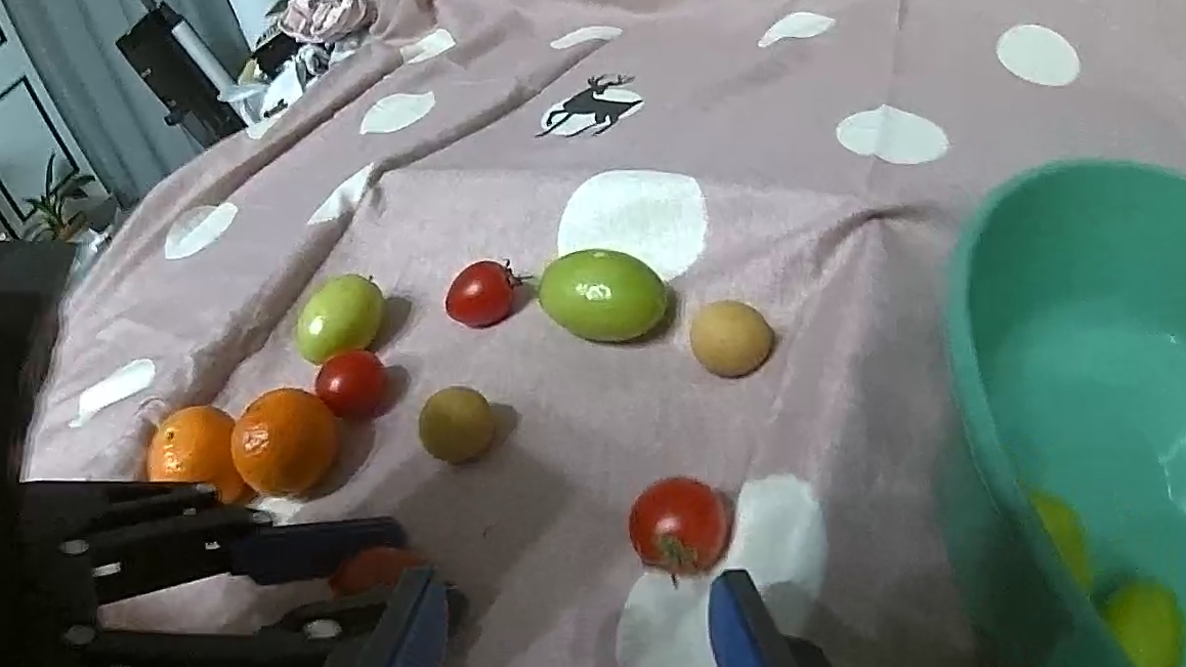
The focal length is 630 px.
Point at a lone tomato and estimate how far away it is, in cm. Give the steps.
Location: (679, 526)
Endpoints: (631, 508), (729, 543)
Size in the image = √((729 − 631)² + (543 − 508)²) = 104 px
Physical size ≈ 2.9 cm
Depth = focal length × physical size ÷ size in the image = 630 × 2.9 ÷ 104 = 17.6 cm
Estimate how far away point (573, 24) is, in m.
0.528
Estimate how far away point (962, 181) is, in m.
0.270
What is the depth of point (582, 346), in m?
0.250
